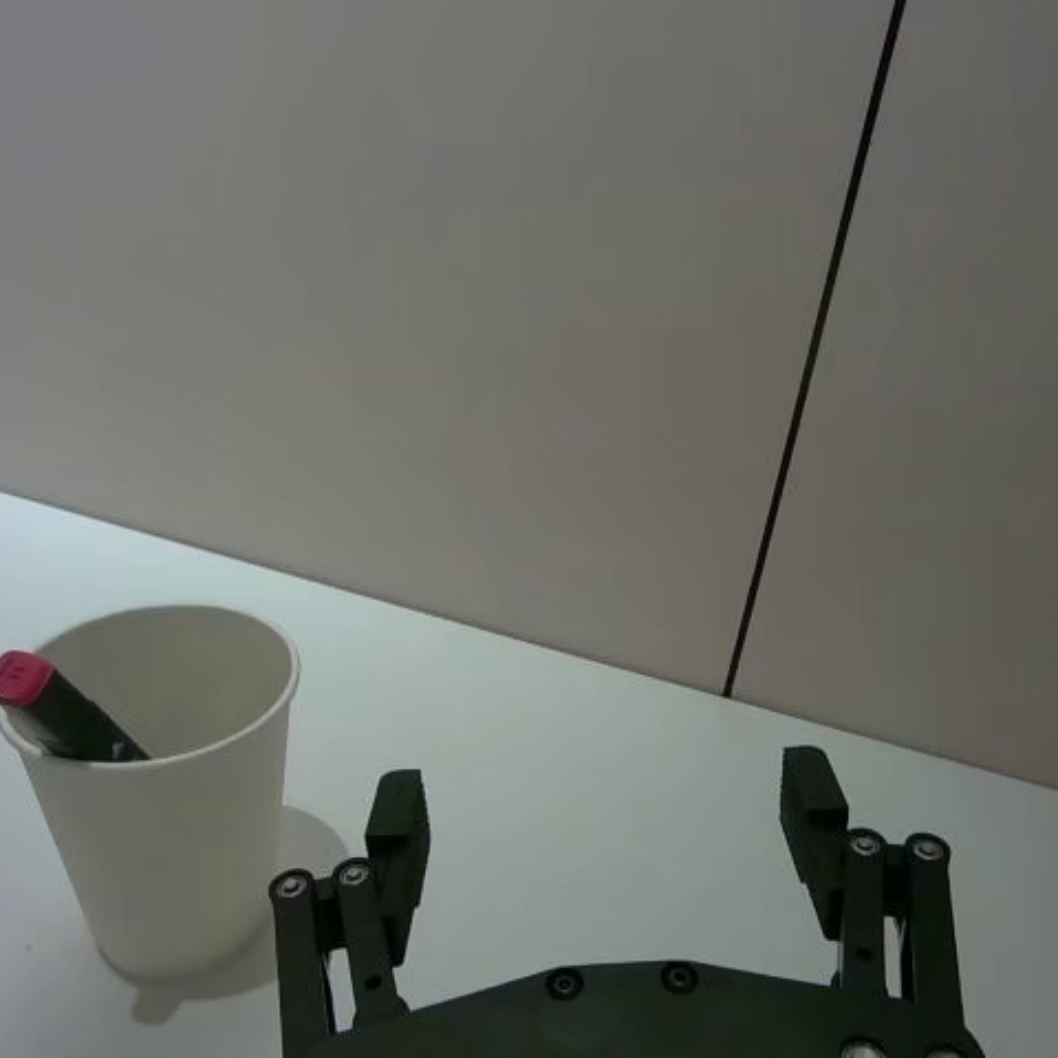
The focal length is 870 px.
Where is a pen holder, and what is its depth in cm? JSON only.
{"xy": [157, 805], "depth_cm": 31.3}
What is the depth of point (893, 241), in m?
0.452
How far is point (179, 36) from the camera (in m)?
0.495
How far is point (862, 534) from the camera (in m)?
0.524
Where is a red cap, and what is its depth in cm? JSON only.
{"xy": [18, 675], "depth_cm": 27.3}
